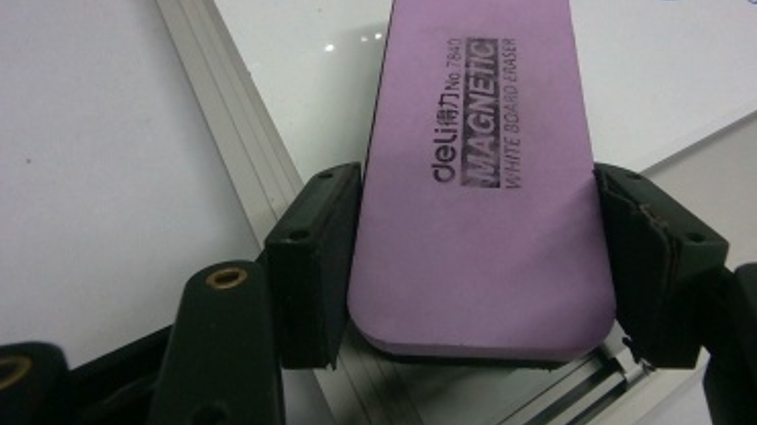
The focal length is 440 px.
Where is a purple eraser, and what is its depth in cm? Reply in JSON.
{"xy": [482, 282], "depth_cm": 8.1}
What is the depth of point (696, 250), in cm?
6.6
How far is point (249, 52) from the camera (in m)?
0.15
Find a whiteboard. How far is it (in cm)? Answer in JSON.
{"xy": [719, 19], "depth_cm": 20.1}
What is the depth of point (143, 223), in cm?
12.2
